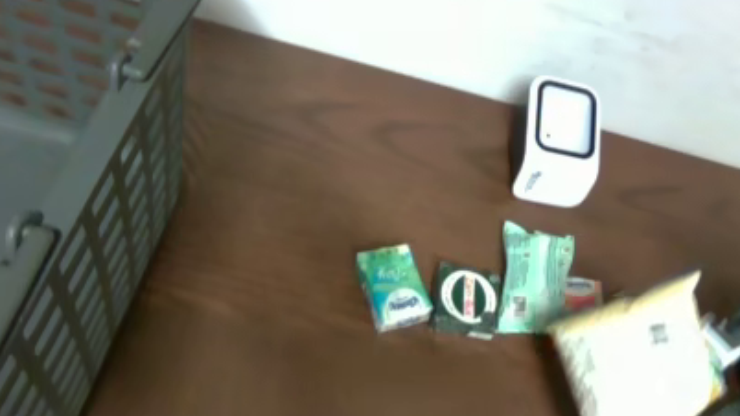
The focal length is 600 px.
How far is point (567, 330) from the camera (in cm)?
49.8
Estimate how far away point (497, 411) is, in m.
0.56
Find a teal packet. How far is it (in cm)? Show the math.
Pixel: (387, 271)
Opposite edges: (381, 249), (406, 324)
Apparent size = √((406 - 381)² + (324 - 249)²) = 79 px
Physical size ≈ 7.6 cm
Distance = focal length × physical size / apparent size = 600 × 7.6 / 79 = 57.7 cm
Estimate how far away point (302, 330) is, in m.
0.54
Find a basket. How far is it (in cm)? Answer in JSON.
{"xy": [24, 43], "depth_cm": 47.4}
